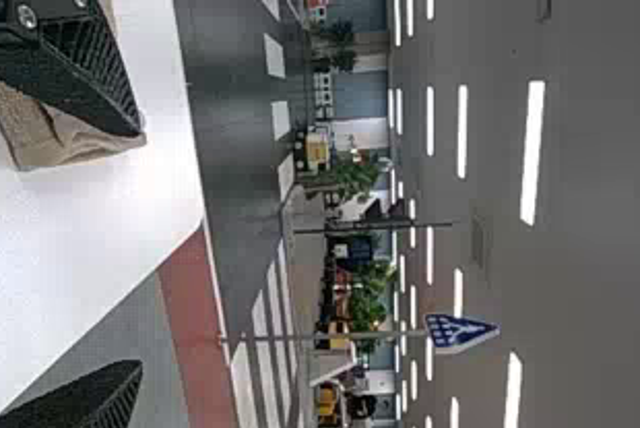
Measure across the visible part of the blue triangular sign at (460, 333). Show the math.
Physical size ~ 46.7 cm
Edge pixels: (430, 333), (498, 333)
Size in pixels = 498 - 430 = 68 px
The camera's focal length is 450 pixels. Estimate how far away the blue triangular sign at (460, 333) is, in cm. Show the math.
Distance = focal length * physical size / size in pixels = 450 * 46.7 / 68 = 309.0 cm
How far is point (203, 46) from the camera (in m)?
3.482
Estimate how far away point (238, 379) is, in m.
3.836
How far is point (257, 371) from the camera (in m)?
4.506
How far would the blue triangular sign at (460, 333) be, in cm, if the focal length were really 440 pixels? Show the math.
Distance = focal length * physical size / size in pixels = 440 * 46.7 / 68 = 302.2 cm
